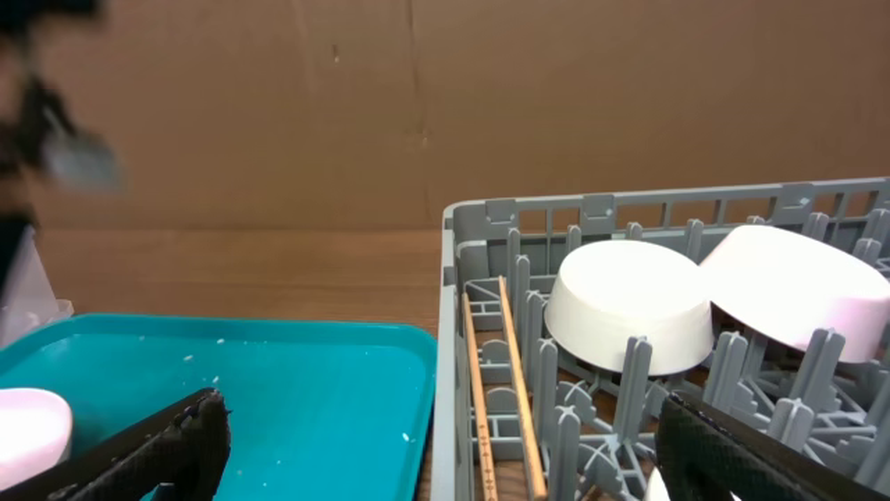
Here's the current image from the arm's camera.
Should the gripper go up or down in the onboard camera view so it's aimed squarely at the thin light wooden chopstick at 530,443?
Answer: down
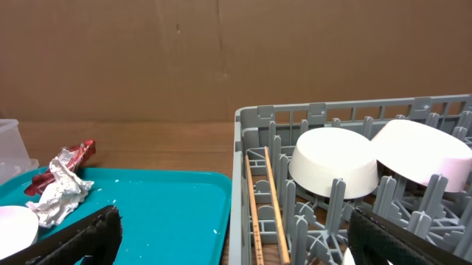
Should the gripper go up or down in the onboard camera view so it's aimed squarely at the thin light wooden chopstick at 282,242?
Answer: down
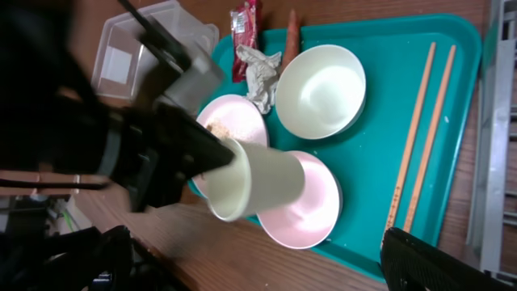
Should the gripper go up or down in the onboard camera view so it's aimed squarely at the red wrapper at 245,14?
Answer: up
